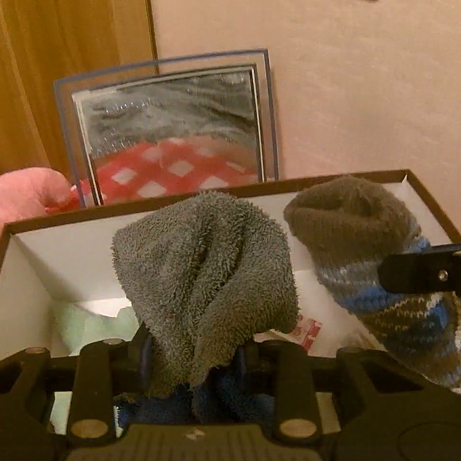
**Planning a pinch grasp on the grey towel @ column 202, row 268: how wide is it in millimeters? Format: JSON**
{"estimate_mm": 58}

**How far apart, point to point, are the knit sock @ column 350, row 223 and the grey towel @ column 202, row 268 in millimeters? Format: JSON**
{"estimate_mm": 76}

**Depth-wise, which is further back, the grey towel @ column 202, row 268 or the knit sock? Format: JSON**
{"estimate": "knit sock"}

